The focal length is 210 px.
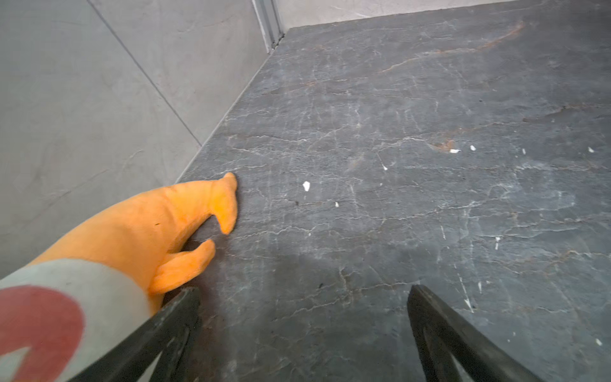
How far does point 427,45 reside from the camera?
27.8 centimetres

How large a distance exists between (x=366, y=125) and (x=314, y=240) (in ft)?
0.41

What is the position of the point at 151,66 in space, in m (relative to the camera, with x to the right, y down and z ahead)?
(-0.186, -0.132, 0.259)

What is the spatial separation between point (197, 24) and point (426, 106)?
32.3 centimetres

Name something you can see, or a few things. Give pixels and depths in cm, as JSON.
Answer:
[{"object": "orange plush toy", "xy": [138, 231], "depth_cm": 13.8}]

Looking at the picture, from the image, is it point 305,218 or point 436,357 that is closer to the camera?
point 436,357

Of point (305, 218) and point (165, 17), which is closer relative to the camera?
point (305, 218)

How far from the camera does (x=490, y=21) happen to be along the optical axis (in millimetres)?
276

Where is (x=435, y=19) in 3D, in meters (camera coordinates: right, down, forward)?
(0.190, -0.223, 0.311)

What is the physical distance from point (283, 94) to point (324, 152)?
12.6cm

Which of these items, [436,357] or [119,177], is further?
[119,177]

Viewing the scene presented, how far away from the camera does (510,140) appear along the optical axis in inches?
6.90

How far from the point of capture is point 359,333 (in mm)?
127

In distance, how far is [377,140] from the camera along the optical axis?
0.681 ft

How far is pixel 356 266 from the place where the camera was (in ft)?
0.49

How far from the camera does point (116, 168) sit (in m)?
0.24

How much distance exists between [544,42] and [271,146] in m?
0.32

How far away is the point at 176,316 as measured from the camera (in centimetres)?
7.9
